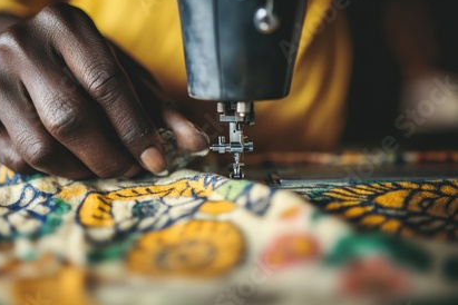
Query: In the real world, how wide is the presser foot? Answer in a sentence.
Result: Side to side, the width of the presser foot is about 1.8 cm.
